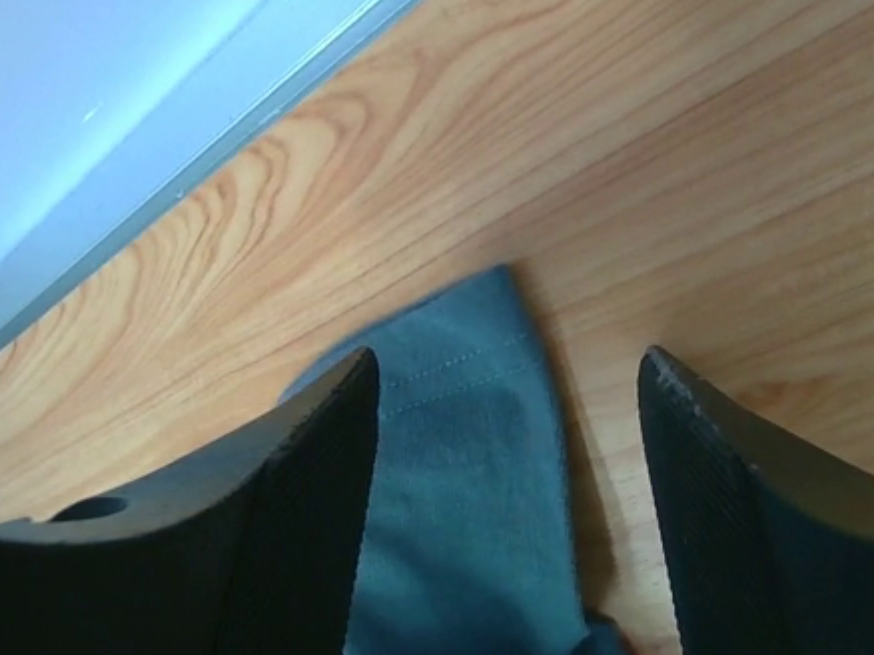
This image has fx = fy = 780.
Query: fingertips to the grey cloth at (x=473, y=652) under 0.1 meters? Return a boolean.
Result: true
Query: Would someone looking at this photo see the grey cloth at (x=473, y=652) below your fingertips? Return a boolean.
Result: true
